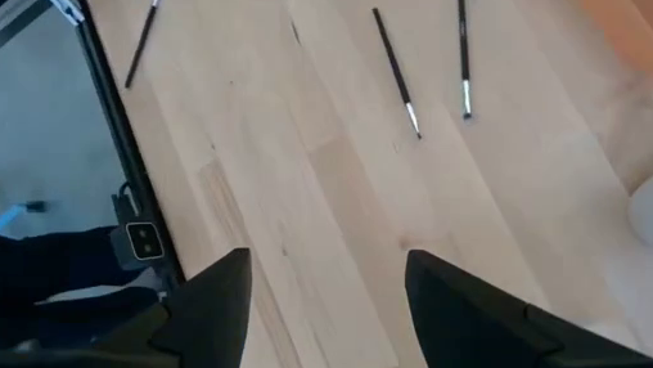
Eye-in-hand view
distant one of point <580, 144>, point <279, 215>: point <279, 215>
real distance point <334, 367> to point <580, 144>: 30.2 centimeters
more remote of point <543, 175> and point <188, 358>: point <543, 175>
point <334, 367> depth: 41.2 centimeters
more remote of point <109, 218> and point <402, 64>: point <109, 218>
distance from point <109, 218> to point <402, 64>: 140.1 centimeters
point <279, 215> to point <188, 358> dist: 38.2 centimeters
